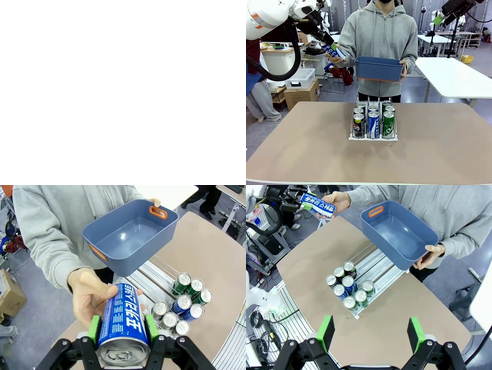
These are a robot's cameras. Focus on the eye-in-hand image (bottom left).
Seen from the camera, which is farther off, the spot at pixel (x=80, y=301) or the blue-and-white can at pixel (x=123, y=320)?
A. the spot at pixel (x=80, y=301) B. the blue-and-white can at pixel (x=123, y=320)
A. the spot at pixel (x=80, y=301)
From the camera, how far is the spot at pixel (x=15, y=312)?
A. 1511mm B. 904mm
A. 1511mm
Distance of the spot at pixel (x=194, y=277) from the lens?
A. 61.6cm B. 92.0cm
A. 61.6cm
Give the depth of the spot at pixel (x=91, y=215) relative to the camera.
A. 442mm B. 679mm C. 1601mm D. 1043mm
A. 442mm
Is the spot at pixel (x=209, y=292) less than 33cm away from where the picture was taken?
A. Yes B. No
B. No
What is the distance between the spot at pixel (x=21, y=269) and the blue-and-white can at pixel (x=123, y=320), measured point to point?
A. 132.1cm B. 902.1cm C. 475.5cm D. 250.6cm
D. 250.6cm
